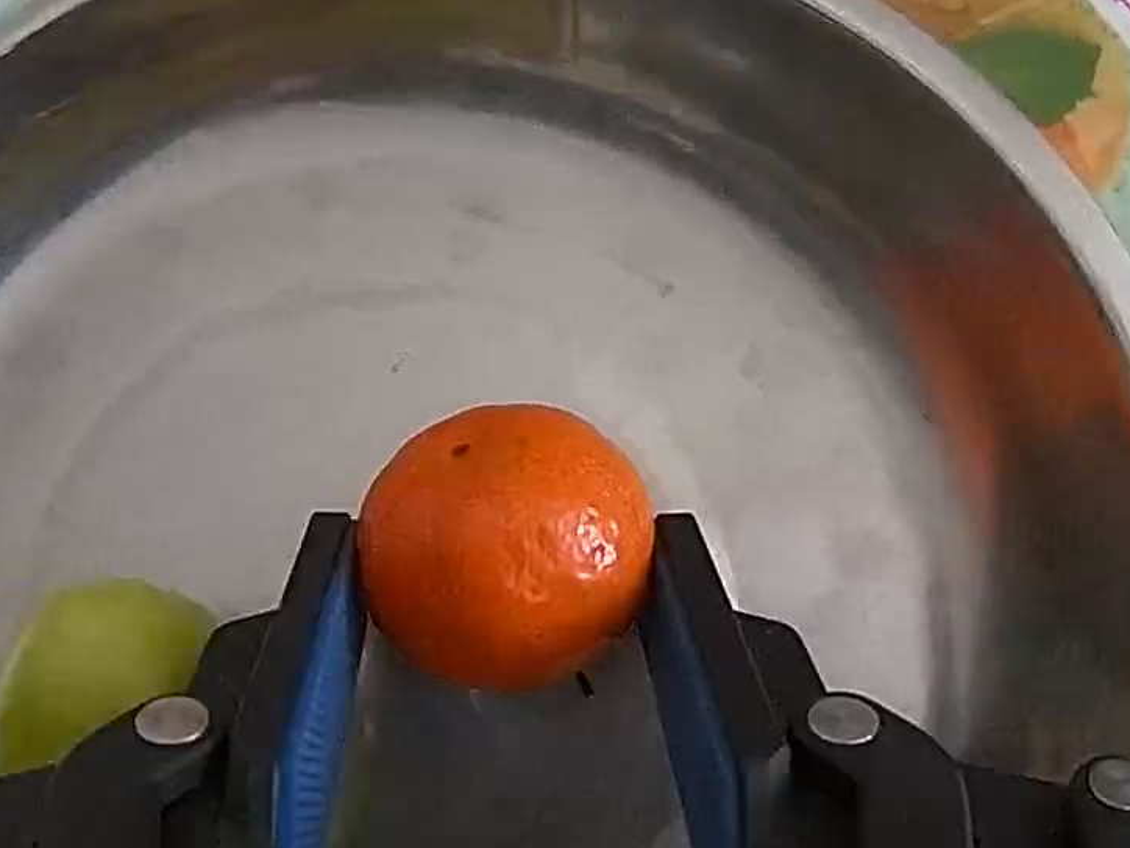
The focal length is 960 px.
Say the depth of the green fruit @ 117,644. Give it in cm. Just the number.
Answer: 10.5
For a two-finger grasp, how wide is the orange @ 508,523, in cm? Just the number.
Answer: 3.4
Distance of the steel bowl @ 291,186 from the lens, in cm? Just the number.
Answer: 16.4
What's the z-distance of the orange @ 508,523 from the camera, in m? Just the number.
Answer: 0.104
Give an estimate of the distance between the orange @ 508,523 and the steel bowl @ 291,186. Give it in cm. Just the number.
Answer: 8.4
